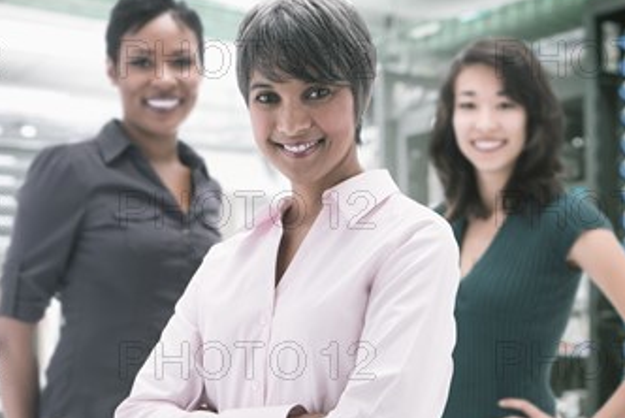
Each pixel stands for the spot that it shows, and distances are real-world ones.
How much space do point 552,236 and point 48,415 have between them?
799 millimetres

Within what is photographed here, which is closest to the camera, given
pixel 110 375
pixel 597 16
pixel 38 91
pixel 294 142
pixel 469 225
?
pixel 294 142

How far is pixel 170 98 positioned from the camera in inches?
39.6

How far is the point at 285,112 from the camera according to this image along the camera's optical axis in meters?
0.72

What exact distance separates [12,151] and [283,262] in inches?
226

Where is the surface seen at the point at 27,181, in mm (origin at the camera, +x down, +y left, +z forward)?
(-38, 400, 1148)

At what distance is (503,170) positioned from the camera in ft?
4.07

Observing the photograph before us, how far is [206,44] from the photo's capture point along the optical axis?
104 cm

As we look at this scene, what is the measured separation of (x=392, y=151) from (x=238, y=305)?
627 mm

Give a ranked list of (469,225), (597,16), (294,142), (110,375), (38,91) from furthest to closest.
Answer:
(38,91) → (597,16) → (469,225) → (110,375) → (294,142)

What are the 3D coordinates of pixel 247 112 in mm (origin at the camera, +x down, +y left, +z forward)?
(-90, 61, 771)

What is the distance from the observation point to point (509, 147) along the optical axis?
1187mm

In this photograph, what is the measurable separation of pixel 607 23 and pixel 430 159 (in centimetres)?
163

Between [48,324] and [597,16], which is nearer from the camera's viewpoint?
[48,324]

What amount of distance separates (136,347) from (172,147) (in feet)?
0.85

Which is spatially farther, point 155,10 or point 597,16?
point 597,16

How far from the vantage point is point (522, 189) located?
1.26 meters

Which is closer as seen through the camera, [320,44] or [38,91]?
[320,44]

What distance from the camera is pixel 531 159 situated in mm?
1260

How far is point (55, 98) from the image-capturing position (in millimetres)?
6303

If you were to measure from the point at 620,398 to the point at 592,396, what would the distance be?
1.09 meters

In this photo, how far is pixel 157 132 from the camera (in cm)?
103

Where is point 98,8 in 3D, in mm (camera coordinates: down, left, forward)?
(-534, 571, 2218)
